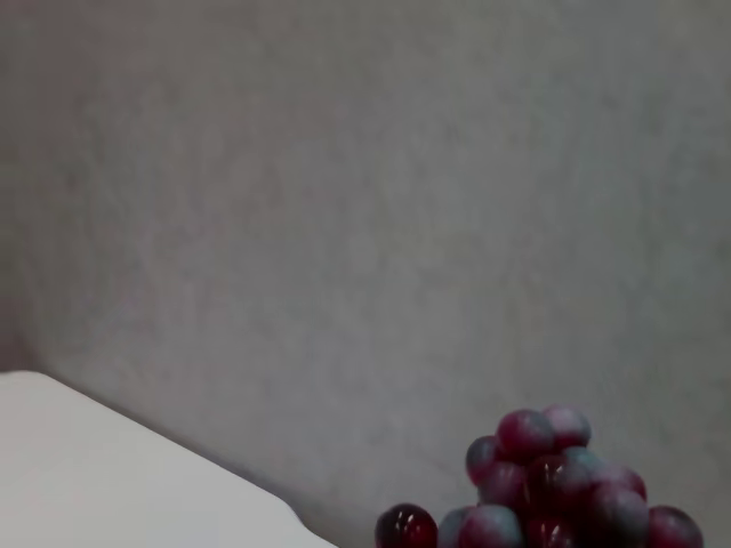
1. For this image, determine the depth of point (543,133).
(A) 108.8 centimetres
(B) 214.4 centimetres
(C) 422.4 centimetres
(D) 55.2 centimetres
(D)
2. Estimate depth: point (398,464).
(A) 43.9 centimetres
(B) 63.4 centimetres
(B)
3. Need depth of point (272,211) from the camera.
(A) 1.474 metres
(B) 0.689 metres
(B)
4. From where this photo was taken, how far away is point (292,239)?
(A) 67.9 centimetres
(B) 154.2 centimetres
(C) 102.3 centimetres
(A)
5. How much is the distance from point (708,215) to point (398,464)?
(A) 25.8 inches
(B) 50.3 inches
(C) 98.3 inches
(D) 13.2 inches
(D)
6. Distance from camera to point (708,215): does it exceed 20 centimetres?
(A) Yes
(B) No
(A)
